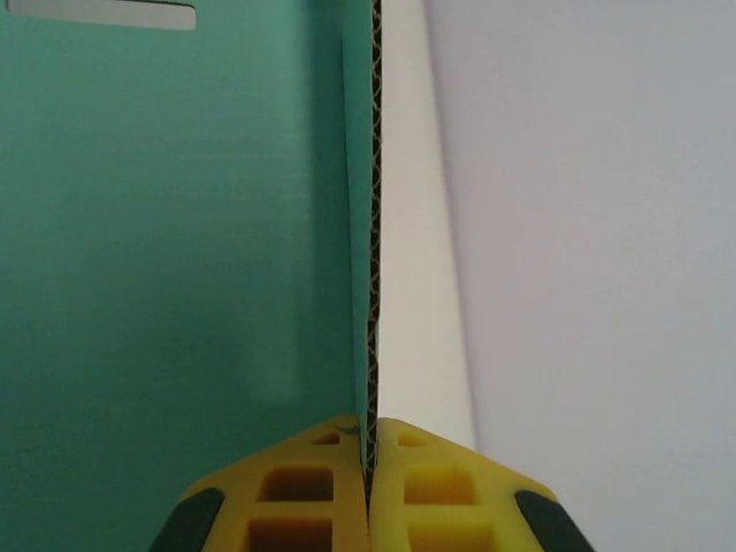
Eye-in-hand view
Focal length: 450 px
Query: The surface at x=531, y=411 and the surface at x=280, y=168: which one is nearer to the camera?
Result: The surface at x=280, y=168
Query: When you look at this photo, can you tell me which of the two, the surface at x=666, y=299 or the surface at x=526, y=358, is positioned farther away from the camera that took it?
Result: The surface at x=526, y=358
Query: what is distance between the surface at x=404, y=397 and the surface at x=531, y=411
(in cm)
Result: About 21.9 cm
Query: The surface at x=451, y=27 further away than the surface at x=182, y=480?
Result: Yes
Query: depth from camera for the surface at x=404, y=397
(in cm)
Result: About 38.2 cm
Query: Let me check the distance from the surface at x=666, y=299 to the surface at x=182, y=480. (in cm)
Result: About 45.0 cm
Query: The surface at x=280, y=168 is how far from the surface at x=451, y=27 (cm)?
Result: About 42.2 cm
